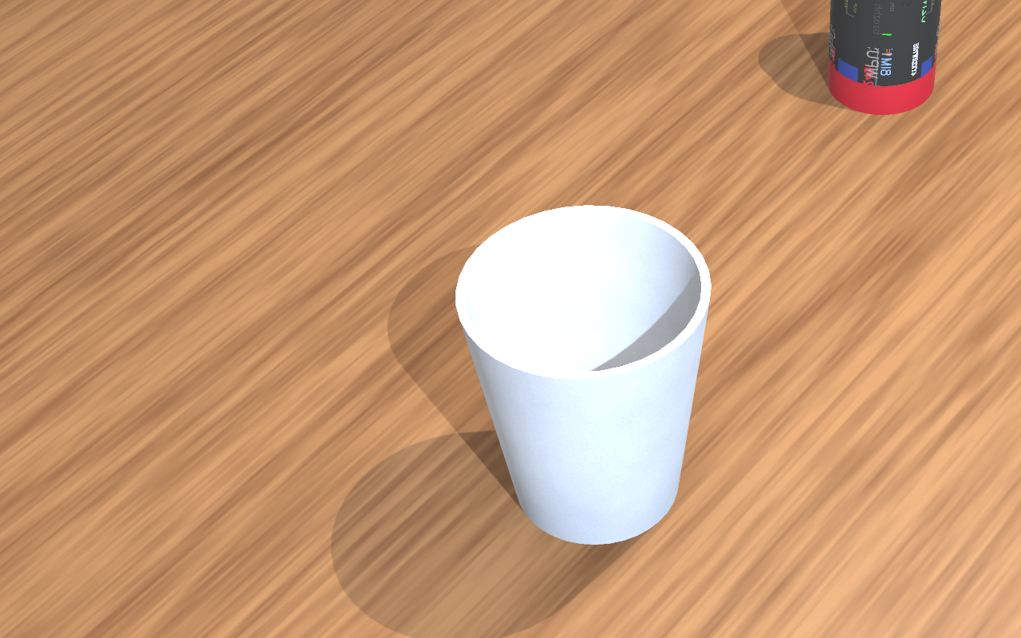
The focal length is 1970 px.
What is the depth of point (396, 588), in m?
0.660
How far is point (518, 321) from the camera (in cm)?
66.6
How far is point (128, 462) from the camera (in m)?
0.712
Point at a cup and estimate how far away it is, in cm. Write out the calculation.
Location: (581, 319)
Edges: (556, 209), (658, 522)
Size in the image = √((658 − 556)² + (522 − 209)²) = 329 px
Real size ≈ 11.1 cm
Depth = focal length × real size / size in the image = 1970 × 11.1 / 329 = 66.5 cm
